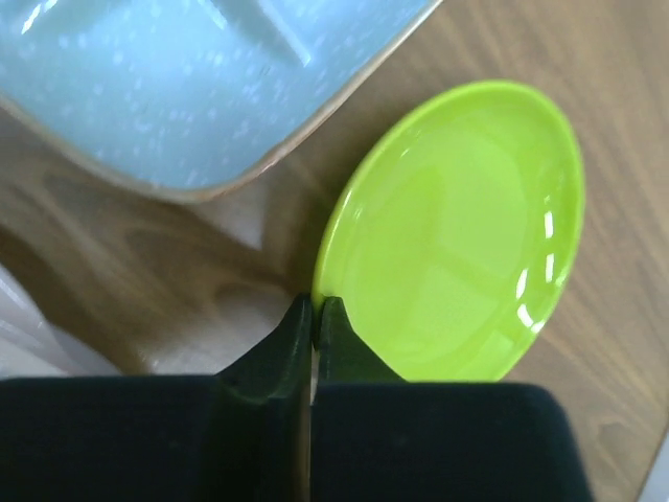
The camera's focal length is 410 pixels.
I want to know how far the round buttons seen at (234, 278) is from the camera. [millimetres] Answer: I can't see the round buttons here.
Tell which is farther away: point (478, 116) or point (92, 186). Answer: Point (478, 116).
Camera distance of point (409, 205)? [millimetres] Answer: About 175 mm from the camera.
